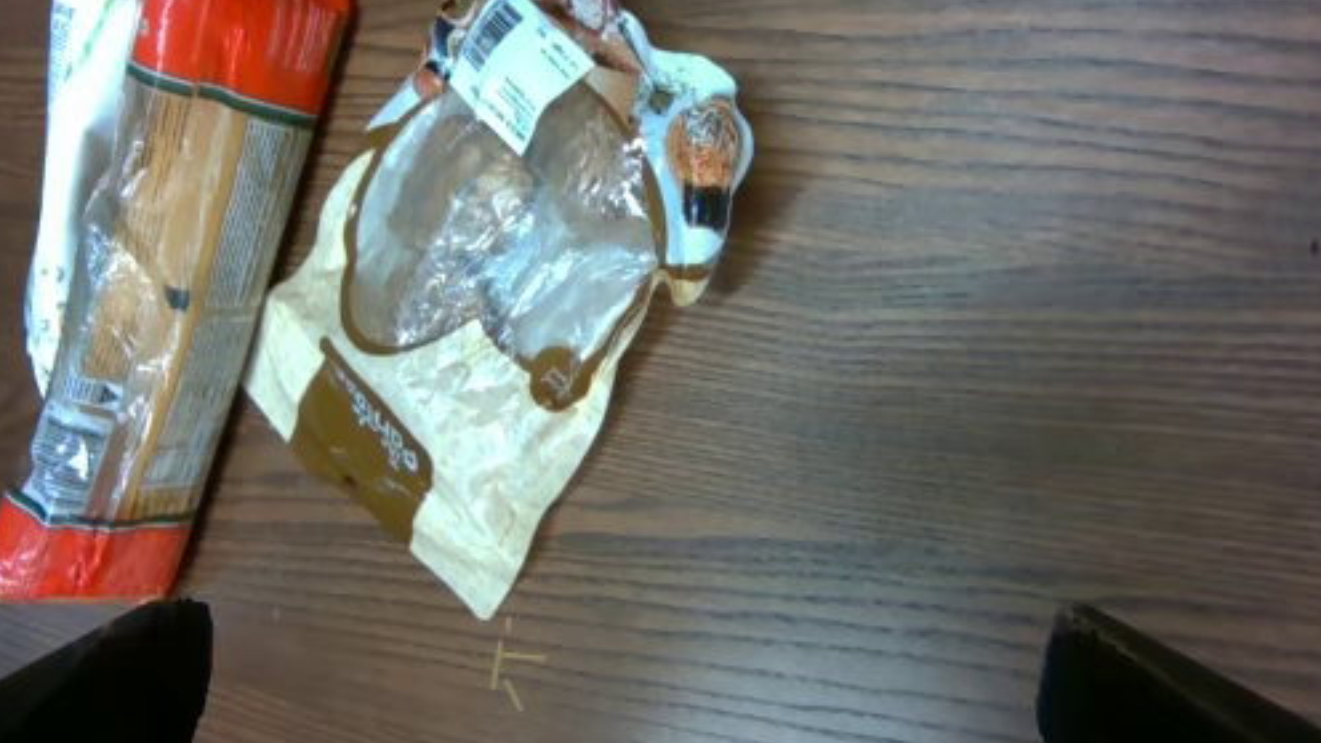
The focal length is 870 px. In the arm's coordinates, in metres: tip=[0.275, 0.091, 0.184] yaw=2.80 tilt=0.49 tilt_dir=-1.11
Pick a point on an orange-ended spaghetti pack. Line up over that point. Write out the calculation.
Orange-ended spaghetti pack: pixel (227, 83)
Going straight down, the gripper lands at: (843, 390)
Gap right in the picture ≈ -0.210 m
Gap up in the picture ≈ 0.103 m
Picture right, in the arm's axes = (cos(yaw), sin(yaw)) = (cos(2.80), sin(2.80)) = (-0.942, 0.335)
Picture up, in the arm's axes = (-sin(yaw), cos(yaw)) = (-0.335, -0.942)
Move = gap right · picture right + gap up · picture up = -0.210 · (-0.942, 0.335) + 0.103 · (-0.335, -0.942) = (0.163, -0.167) m
Target = tip + move = (0.275, 0.091) + (0.163, -0.167) = (0.438, -0.076) m
Length of the move = √(0.163² + (-0.167)²) = 0.233 m
Lined up to begin with (within 0.02 m)? 0.233 ≥ 0.02, so no
